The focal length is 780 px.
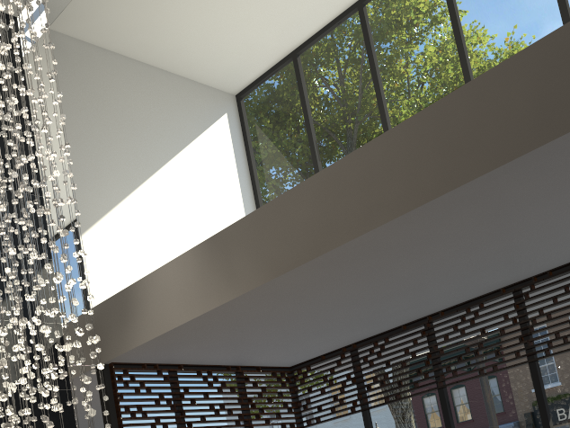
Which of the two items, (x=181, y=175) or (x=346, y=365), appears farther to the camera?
(x=181, y=175)

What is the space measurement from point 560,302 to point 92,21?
4776mm

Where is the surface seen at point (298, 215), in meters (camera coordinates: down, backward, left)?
(0.02, -5.06, -0.09)

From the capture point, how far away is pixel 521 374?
627 centimetres

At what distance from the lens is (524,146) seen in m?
4.08

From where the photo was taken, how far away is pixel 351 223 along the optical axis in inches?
187

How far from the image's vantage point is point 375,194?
4.67 meters

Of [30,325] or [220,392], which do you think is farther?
[220,392]

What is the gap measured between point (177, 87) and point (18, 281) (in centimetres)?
450

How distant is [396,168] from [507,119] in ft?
2.21

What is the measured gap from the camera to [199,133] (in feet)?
27.9

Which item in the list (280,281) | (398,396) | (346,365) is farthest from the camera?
(346,365)

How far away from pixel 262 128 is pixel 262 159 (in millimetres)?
334

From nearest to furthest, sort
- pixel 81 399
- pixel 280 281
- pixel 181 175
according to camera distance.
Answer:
pixel 280 281
pixel 81 399
pixel 181 175

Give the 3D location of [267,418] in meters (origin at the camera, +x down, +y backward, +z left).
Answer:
(1.96, -7.39, 0.16)

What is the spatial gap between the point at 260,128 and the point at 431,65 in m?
2.15

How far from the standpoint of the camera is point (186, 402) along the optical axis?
6.89m

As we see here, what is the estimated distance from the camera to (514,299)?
21.1 ft

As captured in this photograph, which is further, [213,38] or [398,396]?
[213,38]

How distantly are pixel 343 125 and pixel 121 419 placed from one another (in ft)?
11.9

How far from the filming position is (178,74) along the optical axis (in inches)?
340

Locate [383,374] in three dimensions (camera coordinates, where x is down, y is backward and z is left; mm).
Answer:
(1455, -7106, -919)

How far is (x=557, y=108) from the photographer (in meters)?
4.00
